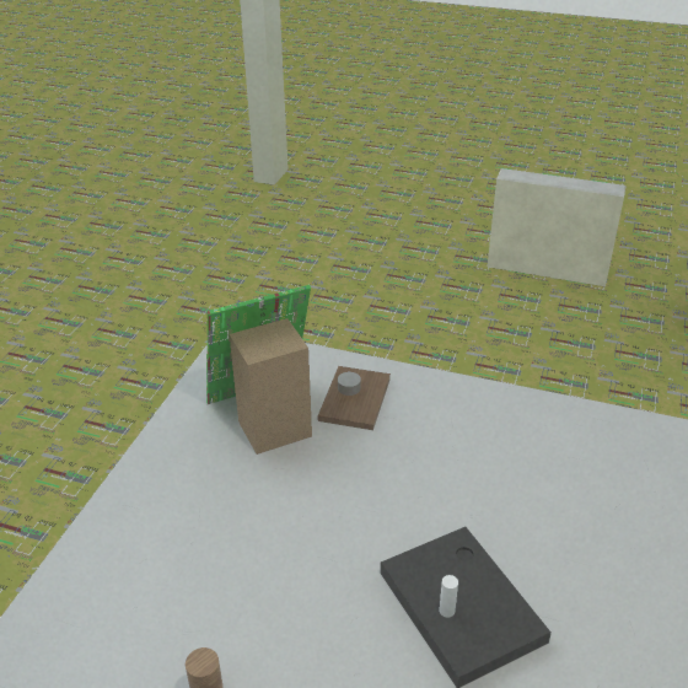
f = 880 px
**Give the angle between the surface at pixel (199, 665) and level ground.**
~0 degrees

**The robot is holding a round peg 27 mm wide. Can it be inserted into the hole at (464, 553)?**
No

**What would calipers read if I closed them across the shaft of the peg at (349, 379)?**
~26 mm

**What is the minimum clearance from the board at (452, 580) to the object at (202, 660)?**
~167 mm

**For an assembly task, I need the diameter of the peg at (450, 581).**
~13 mm

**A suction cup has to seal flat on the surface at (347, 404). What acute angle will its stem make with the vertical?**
~0 degrees

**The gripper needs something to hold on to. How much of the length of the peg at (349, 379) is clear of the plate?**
~13 mm

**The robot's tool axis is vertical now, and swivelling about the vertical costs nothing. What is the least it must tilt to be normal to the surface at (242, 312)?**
~72 degrees

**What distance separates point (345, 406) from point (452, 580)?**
~289 mm

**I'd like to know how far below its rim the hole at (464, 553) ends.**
~4 mm

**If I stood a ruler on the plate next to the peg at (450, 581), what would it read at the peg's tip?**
~39 mm

